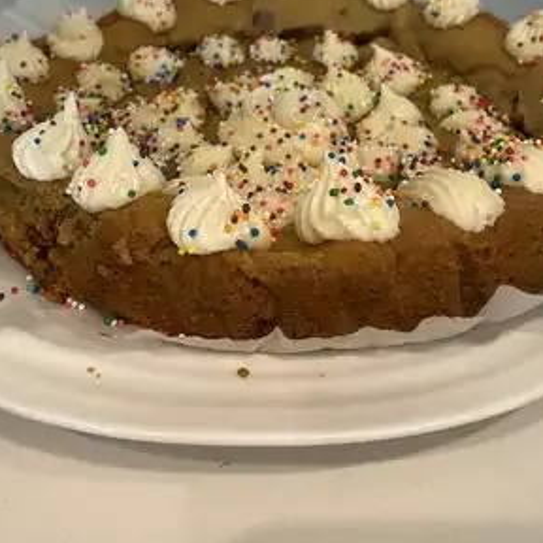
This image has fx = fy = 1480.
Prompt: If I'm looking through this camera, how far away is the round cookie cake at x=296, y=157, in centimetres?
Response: 51.8

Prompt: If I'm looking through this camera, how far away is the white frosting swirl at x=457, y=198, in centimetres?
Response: 47.4

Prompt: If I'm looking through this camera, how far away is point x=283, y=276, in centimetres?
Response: 45.9

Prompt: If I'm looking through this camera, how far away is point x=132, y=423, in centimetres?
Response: 43.6

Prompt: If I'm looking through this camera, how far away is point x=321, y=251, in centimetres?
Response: 46.1

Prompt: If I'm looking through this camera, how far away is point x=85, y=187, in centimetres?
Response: 46.9

